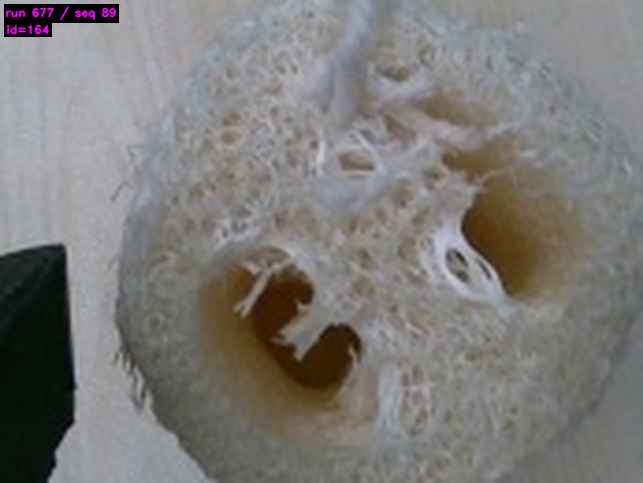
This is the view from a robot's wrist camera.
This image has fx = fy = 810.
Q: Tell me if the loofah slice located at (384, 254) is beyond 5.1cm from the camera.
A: yep
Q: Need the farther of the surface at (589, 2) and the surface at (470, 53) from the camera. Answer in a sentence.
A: My answer is the surface at (589, 2).
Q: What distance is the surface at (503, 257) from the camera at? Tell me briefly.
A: Roughly 9.4cm from the viewpoint.
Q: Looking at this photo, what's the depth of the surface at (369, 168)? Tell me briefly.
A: Approximately 8.9cm.
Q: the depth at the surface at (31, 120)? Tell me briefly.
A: Roughly 17.7cm from the viewpoint.
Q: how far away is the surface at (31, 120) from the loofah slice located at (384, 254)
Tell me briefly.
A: About 11.6cm.
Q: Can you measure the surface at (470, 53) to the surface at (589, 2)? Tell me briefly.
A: Roughly 9.6cm in a straight line.
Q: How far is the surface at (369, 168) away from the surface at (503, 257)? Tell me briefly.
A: Looks like 1.9cm.
